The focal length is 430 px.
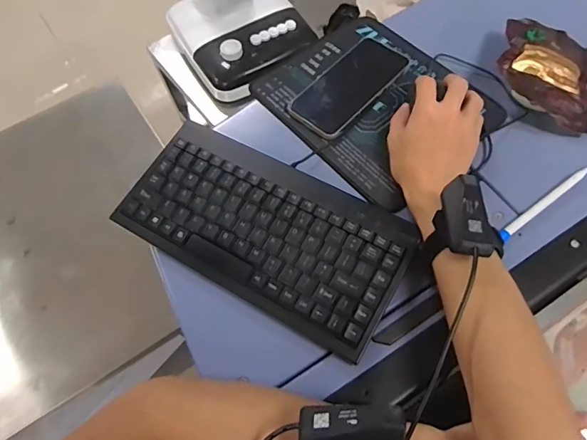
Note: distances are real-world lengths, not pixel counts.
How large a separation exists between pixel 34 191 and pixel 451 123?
76.8 centimetres

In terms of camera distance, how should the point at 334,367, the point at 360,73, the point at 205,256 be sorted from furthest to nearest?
the point at 360,73, the point at 205,256, the point at 334,367

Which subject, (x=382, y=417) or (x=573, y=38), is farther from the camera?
(x=573, y=38)

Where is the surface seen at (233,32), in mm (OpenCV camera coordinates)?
(-128, -400, 916)

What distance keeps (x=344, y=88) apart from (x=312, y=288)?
25.6 cm

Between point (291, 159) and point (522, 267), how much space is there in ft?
0.861

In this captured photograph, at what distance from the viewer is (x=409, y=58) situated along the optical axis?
545 millimetres

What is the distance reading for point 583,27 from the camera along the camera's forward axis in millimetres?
564

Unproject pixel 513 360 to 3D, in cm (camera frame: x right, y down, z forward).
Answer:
(15.5, 9.9, 30.3)

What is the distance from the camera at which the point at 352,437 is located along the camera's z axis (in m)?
0.281

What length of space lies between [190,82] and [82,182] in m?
0.353

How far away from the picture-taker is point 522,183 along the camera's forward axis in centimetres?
46.3

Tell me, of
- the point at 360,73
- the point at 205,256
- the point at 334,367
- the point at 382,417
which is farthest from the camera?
the point at 360,73

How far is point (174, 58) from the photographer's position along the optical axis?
1.027 metres

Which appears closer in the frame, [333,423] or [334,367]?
[333,423]

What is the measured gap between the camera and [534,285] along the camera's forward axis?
416mm

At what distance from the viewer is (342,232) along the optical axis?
42.5 cm

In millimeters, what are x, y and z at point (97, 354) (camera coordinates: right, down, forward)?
(-312, 214, 682)

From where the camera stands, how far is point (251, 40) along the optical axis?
89.0 cm

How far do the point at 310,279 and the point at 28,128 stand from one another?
776mm

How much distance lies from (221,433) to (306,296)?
0.137 m

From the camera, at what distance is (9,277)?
75.4cm
